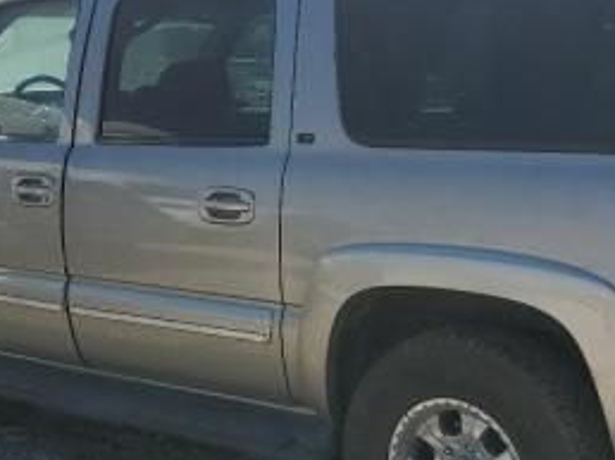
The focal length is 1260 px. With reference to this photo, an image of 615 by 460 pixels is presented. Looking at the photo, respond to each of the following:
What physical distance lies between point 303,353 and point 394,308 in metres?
0.32

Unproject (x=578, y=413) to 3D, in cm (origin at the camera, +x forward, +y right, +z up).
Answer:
(335, 73, -50)

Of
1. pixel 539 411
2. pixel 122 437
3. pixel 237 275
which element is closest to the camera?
pixel 539 411

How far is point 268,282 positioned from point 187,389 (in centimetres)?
65

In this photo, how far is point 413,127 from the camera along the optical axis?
363 cm

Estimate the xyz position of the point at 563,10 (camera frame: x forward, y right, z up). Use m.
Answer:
(3.41, 0.69, 0.59)

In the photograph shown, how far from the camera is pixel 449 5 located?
11.9 ft

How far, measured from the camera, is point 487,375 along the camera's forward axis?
343 centimetres

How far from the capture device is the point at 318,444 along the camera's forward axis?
12.8 ft

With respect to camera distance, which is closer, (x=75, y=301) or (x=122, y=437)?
(x=75, y=301)

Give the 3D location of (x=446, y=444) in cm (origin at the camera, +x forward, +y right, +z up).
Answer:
(361, 40, -62)

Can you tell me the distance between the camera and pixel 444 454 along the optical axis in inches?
142

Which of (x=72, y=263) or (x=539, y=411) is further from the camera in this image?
(x=72, y=263)

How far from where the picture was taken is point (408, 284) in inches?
138

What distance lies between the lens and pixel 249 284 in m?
3.92

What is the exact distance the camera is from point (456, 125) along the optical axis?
3.55 meters

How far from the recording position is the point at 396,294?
3628mm

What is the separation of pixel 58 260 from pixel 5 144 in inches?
20.0

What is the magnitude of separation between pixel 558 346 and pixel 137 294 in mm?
1483

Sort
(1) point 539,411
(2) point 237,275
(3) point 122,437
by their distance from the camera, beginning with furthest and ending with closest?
1. (3) point 122,437
2. (2) point 237,275
3. (1) point 539,411

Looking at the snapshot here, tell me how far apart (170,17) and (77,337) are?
117 centimetres

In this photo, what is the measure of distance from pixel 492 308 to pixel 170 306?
1165 millimetres
